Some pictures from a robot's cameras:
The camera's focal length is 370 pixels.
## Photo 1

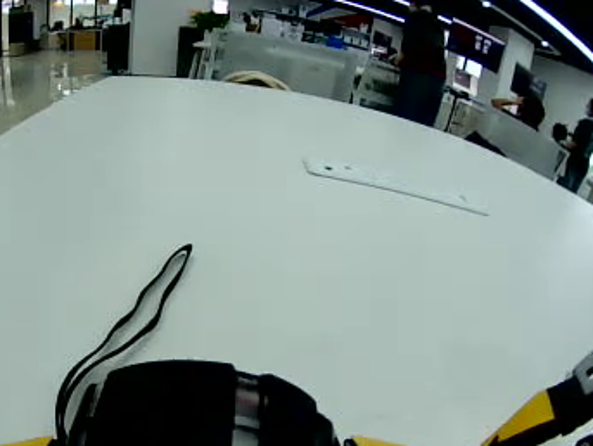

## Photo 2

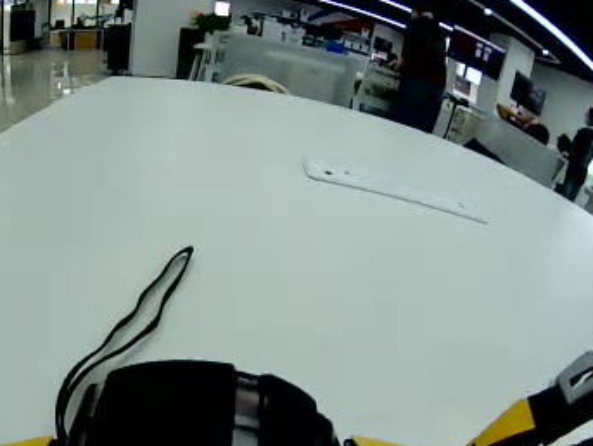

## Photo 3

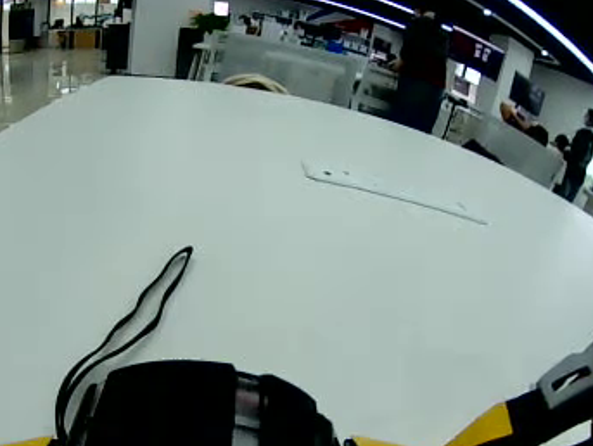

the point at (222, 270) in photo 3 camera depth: 25.4cm.
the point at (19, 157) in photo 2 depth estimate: 33.9cm.
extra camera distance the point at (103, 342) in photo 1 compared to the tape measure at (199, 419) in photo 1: 9.2cm.
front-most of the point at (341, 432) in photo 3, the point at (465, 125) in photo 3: The point at (341, 432) in photo 3.
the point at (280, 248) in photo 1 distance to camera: 29.4cm.
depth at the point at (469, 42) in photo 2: 305.0cm.
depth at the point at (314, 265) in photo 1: 28.4cm.
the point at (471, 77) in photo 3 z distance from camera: 339.5cm.
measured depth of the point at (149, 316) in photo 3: 19.8cm.
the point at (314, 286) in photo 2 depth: 26.7cm.
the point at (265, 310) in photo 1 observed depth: 22.7cm.
